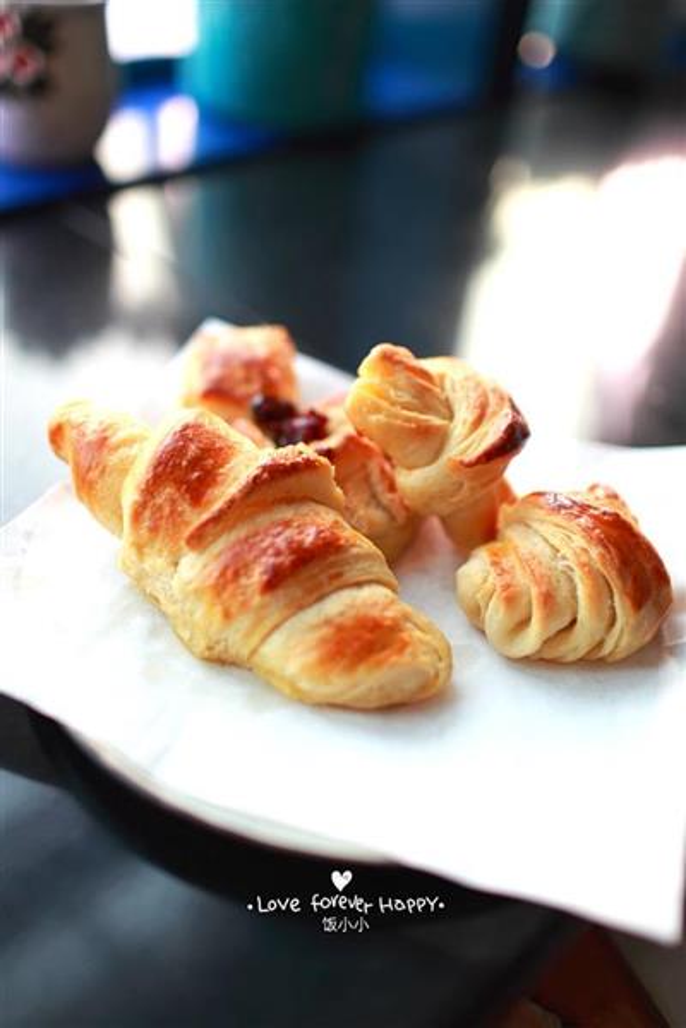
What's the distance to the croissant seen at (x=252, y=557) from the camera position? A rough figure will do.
about 15 inches

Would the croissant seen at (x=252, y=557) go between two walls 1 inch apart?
no

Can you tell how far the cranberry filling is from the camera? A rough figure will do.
about 18 inches

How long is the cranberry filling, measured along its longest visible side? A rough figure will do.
about 1 inch

